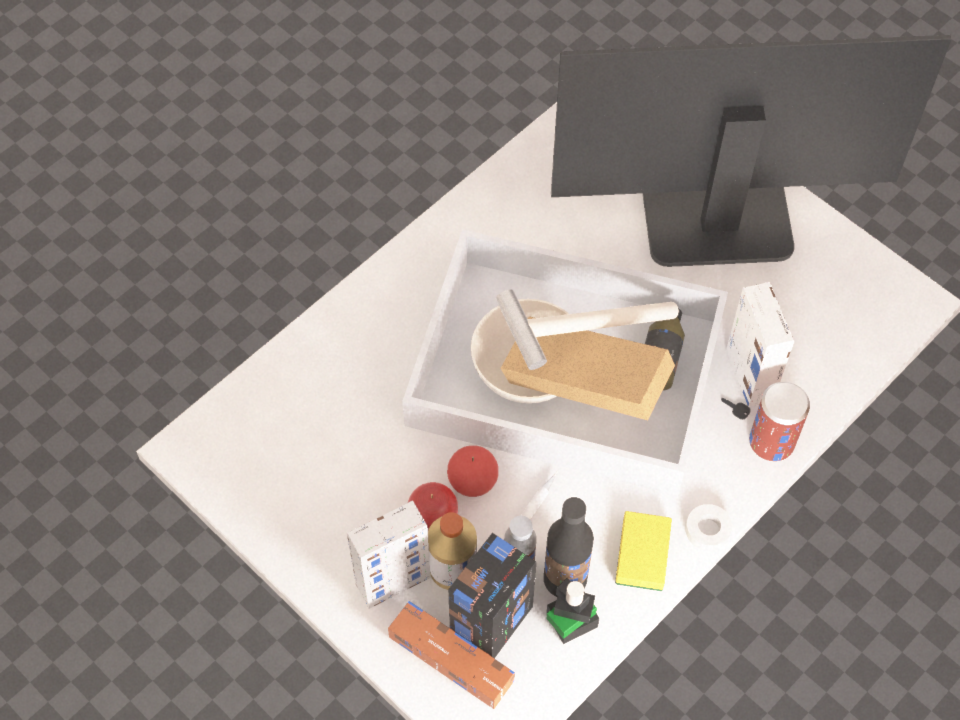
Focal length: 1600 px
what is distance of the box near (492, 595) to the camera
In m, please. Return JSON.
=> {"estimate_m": 1.99}
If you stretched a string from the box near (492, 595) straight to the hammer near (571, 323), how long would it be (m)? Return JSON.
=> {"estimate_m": 0.40}
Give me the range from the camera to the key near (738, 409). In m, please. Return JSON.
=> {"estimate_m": 2.30}
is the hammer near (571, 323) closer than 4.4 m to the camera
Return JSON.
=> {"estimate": true}
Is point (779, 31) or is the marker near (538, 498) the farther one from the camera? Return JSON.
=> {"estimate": "point (779, 31)"}
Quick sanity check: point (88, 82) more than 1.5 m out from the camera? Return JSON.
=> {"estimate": true}
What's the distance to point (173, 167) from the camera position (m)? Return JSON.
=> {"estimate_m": 3.59}
